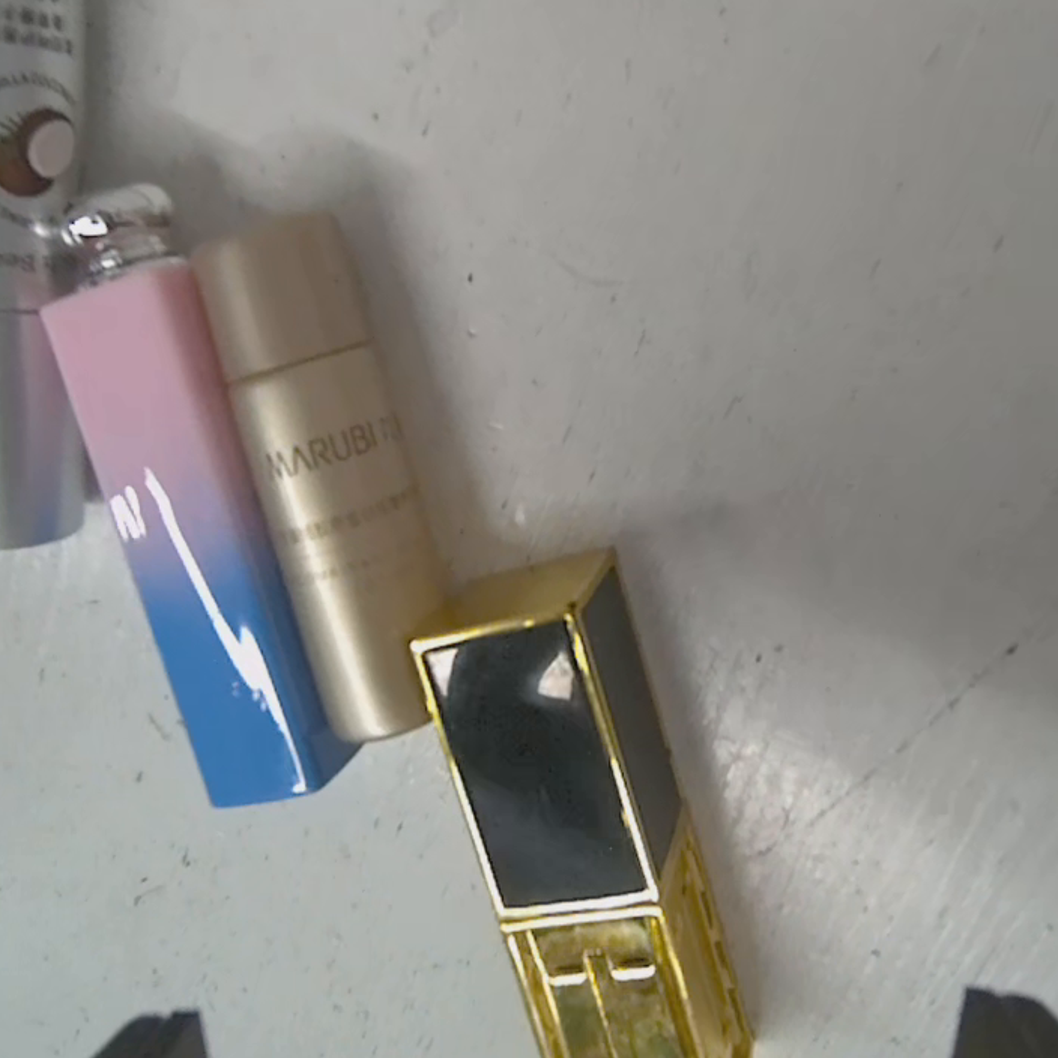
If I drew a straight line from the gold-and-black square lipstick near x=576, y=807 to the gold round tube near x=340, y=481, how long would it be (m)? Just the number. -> 0.050
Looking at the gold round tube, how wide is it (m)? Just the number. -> 0.021
